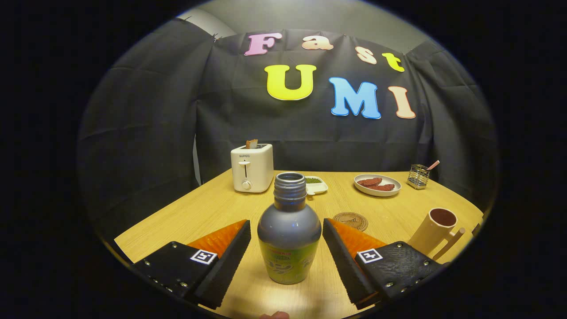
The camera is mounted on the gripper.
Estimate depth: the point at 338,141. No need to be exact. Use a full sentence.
The z-distance from the camera to the point at 338,141 is 0.77 metres.
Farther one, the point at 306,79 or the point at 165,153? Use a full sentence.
Between the point at 306,79 and the point at 165,153, the more distant from the lens is the point at 306,79.
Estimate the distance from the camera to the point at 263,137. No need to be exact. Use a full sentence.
From the viewpoint of this photo, the point at 263,137 is 0.78 metres away.
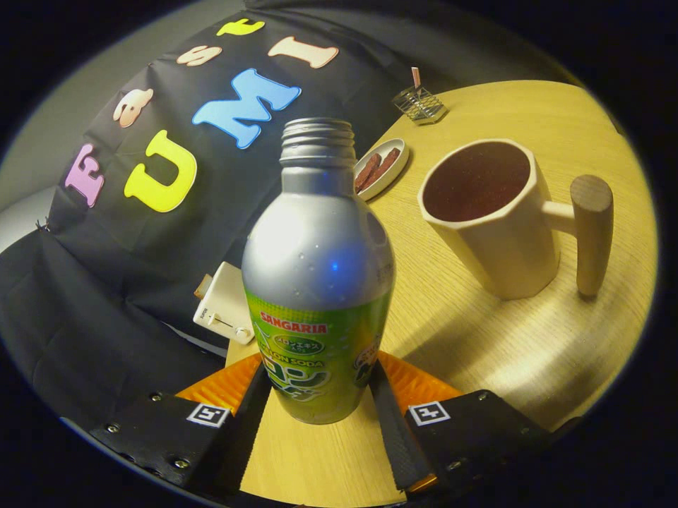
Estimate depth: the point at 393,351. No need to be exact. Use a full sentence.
The z-distance from the camera to the point at 393,351 is 0.23 metres.
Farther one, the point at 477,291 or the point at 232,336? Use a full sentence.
Between the point at 477,291 and the point at 232,336, the more distant from the lens is the point at 232,336.
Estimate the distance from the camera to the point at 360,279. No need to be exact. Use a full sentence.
From the viewpoint of this photo, the point at 360,279 is 0.07 metres away.
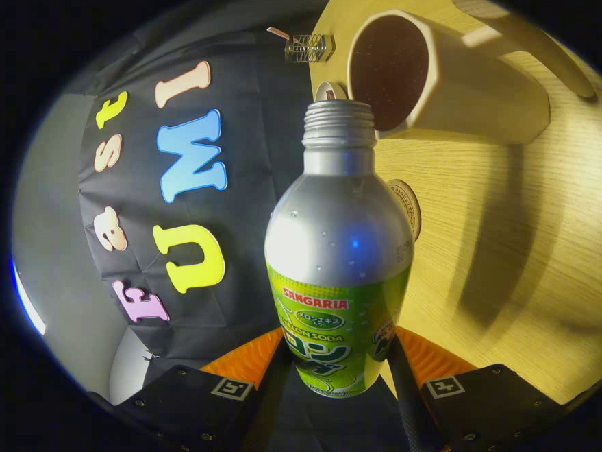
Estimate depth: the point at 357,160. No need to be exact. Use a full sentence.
The z-distance from the camera to the point at 357,160 is 0.08 metres.
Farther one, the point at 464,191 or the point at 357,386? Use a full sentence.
Between the point at 464,191 and the point at 357,386, the more distant from the lens is the point at 464,191.
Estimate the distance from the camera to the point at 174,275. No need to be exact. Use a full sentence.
From the viewpoint of this photo, the point at 174,275 is 0.84 metres away.
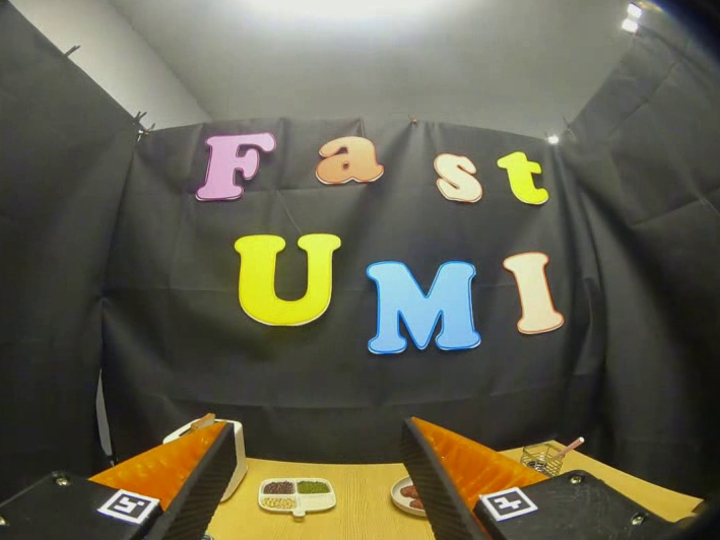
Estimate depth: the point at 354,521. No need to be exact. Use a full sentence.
The z-distance from the camera to the point at 354,521 is 0.44 metres.
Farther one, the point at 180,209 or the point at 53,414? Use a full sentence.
Between the point at 180,209 and the point at 53,414, the more distant from the lens is the point at 180,209.
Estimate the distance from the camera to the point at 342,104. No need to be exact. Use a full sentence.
From the viewpoint of this photo, the point at 342,104 is 2.10 metres away.
